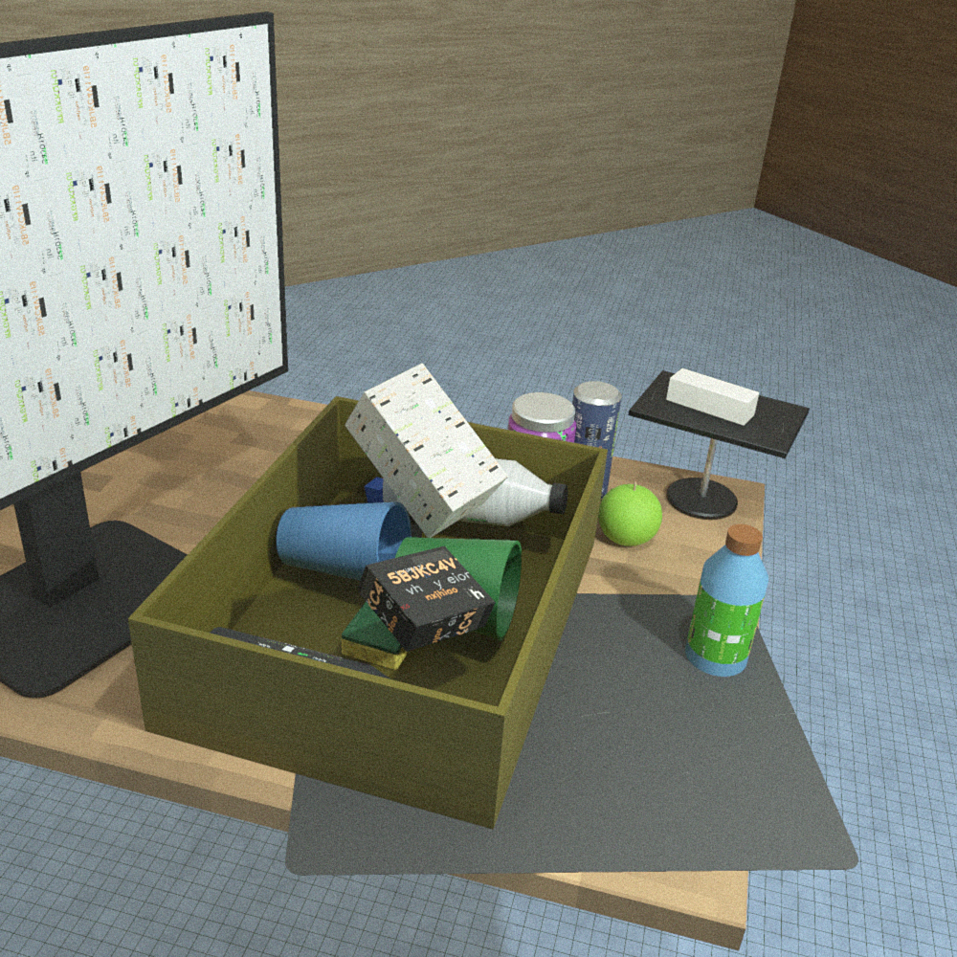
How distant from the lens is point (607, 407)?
1120mm

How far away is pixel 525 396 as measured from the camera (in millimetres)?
1135

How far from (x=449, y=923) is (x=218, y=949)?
0.319 meters

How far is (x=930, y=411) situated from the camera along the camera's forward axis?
2.943m

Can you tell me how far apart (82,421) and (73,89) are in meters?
0.277

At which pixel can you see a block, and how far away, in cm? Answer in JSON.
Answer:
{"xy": [712, 396], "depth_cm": 111.7}

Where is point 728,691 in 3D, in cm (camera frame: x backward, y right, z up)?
(-93.6, 22.7, -19.3)

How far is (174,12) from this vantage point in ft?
9.340

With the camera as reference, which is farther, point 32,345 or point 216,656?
point 32,345

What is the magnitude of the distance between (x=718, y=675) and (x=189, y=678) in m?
0.471

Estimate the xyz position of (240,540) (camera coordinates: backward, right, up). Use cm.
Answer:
(-94.2, -21.7, -5.6)

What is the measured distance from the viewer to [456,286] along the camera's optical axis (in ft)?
11.590

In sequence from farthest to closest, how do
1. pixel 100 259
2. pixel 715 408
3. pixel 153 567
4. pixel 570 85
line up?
1. pixel 570 85
2. pixel 715 408
3. pixel 153 567
4. pixel 100 259

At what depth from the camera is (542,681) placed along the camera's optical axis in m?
0.906

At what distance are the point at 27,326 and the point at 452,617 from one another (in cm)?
41.3

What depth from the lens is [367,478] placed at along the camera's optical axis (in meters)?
1.153

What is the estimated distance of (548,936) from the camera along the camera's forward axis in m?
1.459

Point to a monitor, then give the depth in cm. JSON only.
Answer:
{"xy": [123, 299], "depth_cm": 89.8}

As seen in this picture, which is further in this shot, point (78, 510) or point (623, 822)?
point (78, 510)
